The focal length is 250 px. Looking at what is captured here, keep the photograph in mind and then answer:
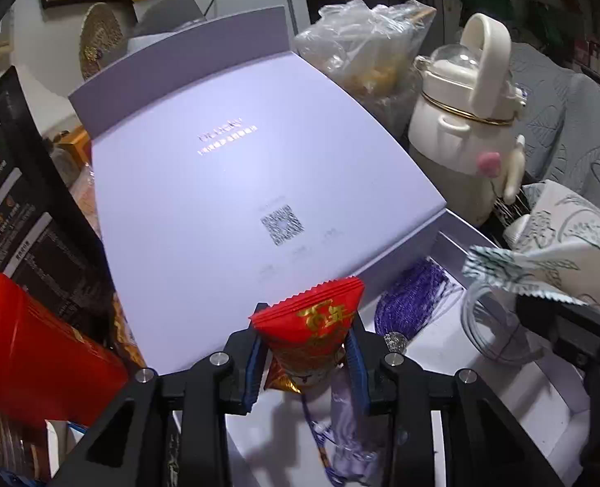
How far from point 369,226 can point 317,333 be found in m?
0.085

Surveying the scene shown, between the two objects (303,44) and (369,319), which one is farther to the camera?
(303,44)

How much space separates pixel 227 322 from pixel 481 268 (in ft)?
0.399

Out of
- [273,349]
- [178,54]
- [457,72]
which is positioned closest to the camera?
[273,349]

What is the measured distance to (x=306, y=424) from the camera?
13.5 cm

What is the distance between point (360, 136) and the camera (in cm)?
17.3

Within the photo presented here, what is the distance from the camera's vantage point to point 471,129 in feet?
0.435

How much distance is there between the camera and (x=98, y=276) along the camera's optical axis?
17.9cm

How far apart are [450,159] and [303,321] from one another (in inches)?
6.20

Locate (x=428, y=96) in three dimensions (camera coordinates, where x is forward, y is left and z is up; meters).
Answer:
(0.151, -0.098, 0.113)

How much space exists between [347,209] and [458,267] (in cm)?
10.6

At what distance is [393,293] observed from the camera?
0.177m

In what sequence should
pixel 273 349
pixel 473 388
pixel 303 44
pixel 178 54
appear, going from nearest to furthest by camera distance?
pixel 473 388 → pixel 273 349 → pixel 178 54 → pixel 303 44

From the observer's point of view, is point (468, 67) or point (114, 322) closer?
point (468, 67)

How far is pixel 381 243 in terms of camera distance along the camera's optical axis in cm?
14.8

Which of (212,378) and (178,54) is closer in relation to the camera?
(212,378)

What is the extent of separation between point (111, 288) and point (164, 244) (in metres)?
0.111

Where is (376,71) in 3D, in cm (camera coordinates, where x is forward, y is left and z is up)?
(21.1, -7.9, 18.1)

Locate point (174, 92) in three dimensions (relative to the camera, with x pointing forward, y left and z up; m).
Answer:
(0.183, 0.118, 0.141)

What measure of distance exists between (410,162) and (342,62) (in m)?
0.122

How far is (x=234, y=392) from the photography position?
67mm

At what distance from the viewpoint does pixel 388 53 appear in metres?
0.193

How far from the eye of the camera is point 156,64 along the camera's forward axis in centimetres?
15.7
